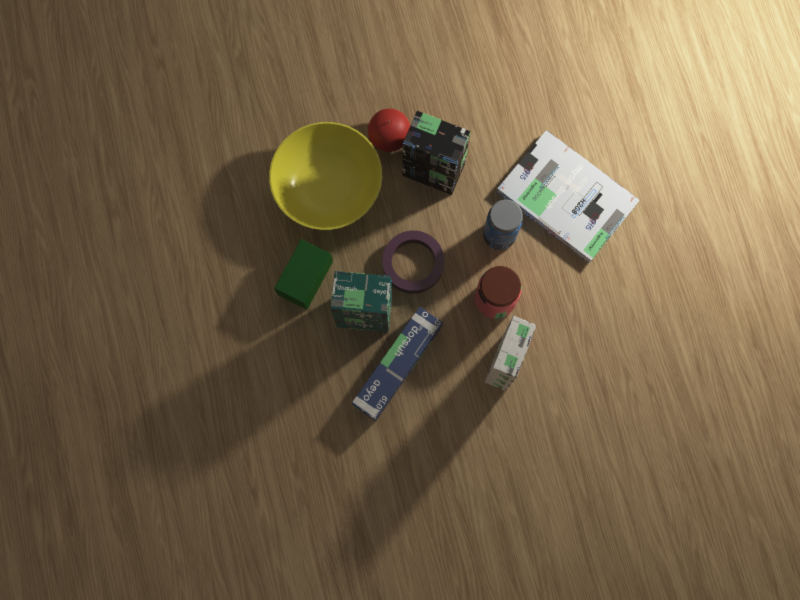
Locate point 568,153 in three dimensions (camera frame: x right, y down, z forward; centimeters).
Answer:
(30.2, -26.3, 185.1)

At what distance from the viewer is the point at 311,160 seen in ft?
6.116

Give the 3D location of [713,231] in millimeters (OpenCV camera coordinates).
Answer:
(559, -122, 1843)

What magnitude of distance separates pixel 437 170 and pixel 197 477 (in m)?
0.663

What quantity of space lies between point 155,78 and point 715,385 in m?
1.148

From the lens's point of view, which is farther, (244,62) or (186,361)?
(244,62)

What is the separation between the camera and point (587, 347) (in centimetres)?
179.9

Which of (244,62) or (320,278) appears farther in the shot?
(244,62)

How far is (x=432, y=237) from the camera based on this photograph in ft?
5.961

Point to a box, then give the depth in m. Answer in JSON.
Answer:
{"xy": [510, 353], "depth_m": 1.626}

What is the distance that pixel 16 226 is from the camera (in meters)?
1.848

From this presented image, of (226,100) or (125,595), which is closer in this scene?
(125,595)

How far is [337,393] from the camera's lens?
1.783 m

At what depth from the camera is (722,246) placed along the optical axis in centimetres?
183.7

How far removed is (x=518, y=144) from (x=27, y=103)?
904 mm

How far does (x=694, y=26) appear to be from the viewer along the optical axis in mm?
1927

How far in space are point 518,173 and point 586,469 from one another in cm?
53.2

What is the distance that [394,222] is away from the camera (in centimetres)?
184.8
